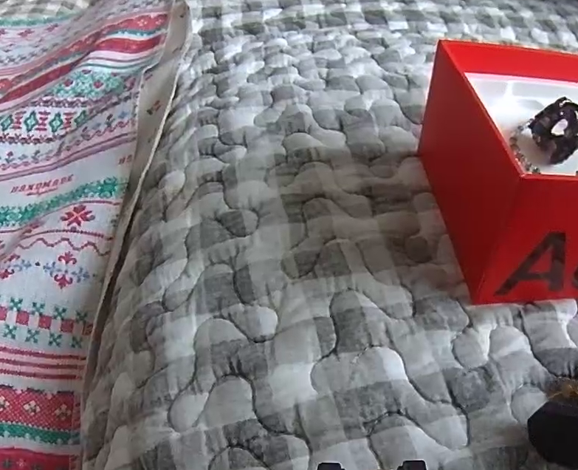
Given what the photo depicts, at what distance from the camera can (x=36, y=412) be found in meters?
0.211

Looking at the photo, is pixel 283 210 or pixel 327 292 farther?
pixel 283 210

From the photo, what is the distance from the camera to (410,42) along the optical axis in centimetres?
34.0

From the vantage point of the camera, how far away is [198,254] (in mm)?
208

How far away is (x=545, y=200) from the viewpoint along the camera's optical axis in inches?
5.86

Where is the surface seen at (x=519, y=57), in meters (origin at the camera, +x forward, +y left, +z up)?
(0.212, -0.095, 0.080)

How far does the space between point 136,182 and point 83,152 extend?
60 mm

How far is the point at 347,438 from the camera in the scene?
0.146 metres

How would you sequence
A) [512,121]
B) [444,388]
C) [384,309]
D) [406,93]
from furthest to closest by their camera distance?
[406,93], [512,121], [384,309], [444,388]

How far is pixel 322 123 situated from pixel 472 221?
0.106 metres

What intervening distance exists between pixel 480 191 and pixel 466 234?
0.021m

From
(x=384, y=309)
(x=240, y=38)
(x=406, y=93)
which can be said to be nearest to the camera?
(x=384, y=309)

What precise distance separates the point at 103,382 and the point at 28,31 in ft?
1.443

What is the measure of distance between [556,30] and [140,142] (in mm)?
356

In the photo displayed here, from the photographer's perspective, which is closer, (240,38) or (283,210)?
(283,210)

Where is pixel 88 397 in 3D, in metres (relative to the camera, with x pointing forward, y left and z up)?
(0.206, 0.084, -0.063)

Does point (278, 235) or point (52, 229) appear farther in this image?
point (52, 229)

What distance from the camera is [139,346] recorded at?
191 millimetres

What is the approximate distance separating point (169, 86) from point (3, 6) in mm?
403

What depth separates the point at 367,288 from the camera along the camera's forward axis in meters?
0.187

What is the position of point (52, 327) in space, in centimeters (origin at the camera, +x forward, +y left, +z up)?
(23.7, 11.2, -3.9)

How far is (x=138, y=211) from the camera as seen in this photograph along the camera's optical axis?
0.846 ft

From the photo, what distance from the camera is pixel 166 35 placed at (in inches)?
15.42
